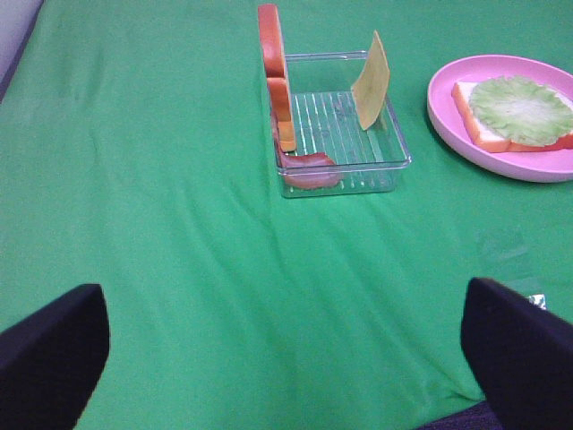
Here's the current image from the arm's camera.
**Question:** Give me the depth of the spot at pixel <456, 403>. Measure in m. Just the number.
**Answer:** 0.337

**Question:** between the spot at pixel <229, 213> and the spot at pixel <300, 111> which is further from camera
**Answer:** spot at pixel <300, 111>

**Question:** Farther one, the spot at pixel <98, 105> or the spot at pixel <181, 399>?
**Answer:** spot at pixel <98, 105>

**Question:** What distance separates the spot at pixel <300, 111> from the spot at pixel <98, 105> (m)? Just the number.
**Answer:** 0.250

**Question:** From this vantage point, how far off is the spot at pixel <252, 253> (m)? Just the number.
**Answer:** 0.416

